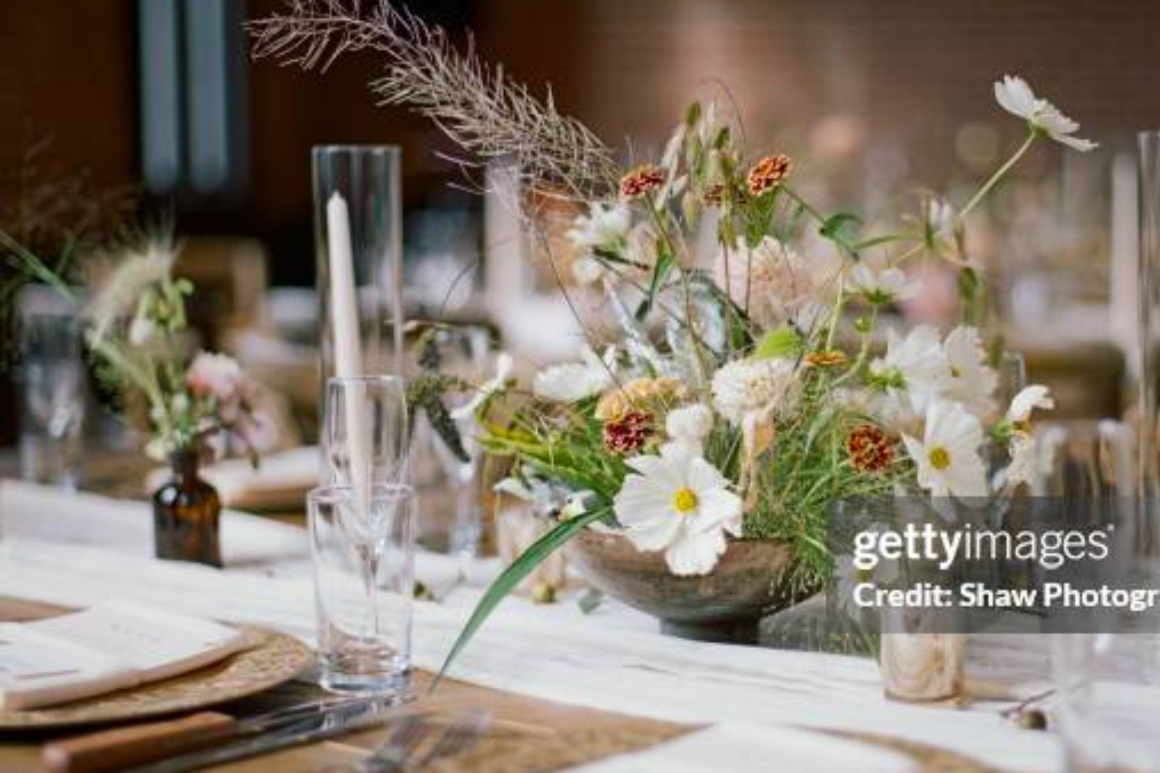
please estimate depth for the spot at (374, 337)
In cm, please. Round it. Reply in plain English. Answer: The spot at (374, 337) appears at a camera distance of 206 centimeters.
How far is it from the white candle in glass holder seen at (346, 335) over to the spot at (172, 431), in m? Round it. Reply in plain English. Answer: A string stretched from the white candle in glass holder seen at (346, 335) to the spot at (172, 431) would measure 0.22 meters.
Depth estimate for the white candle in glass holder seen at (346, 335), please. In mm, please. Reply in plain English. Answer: Seen from the camera, the white candle in glass holder seen at (346, 335) lies at a depth of 2004 millimeters.
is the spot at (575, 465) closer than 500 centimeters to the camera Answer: yes
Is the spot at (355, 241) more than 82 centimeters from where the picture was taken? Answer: yes
